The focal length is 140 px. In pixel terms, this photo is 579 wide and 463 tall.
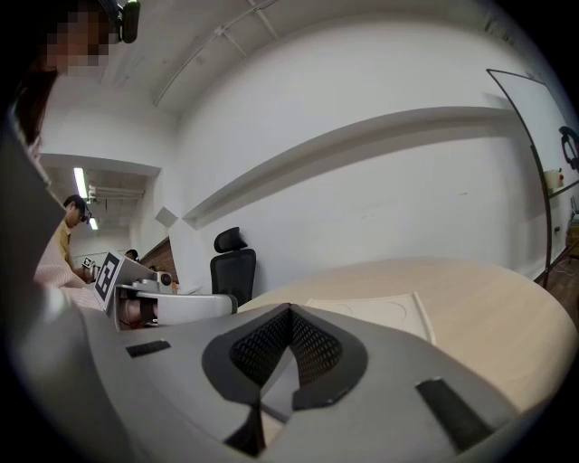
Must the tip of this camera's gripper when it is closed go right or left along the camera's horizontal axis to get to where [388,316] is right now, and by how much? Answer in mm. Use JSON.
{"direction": "right", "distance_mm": 184}

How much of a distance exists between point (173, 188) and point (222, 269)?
1079 mm

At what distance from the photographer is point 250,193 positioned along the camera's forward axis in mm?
1028

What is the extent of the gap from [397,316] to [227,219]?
1.252 m

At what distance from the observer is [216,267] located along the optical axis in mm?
1083

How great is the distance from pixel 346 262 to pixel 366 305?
57.0 centimetres

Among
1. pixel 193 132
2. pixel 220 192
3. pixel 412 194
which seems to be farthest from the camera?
pixel 193 132

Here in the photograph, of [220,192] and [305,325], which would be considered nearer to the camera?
[305,325]

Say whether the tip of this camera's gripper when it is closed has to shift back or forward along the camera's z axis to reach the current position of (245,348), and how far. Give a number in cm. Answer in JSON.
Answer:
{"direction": "back", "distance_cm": 4.5}

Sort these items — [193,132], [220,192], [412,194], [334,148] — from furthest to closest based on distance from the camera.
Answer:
1. [193,132]
2. [220,192]
3. [334,148]
4. [412,194]

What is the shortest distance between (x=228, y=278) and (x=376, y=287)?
98.1 centimetres

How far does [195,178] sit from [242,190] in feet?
1.743

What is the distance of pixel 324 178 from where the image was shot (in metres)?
0.803

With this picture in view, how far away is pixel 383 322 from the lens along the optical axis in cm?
18.7

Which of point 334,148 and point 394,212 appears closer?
point 394,212

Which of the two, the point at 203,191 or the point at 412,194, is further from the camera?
the point at 203,191

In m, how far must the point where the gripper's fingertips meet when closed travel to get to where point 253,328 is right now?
0.038

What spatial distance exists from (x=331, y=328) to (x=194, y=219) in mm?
1718

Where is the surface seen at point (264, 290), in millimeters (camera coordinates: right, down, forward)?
(-215, 472, 1049)

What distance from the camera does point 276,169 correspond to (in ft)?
2.940

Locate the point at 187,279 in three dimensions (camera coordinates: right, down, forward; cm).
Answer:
(-113.6, 52.0, 125.1)

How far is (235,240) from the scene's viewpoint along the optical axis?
1.014 metres

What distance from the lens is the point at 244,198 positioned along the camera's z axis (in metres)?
1.053

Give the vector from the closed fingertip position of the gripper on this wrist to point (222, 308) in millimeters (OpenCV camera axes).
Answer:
(-60, 21, 7)

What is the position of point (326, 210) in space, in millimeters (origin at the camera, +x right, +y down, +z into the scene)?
(214, -137, 817)

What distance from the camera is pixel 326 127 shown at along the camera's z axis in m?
0.622

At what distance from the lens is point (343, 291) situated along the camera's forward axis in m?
0.497
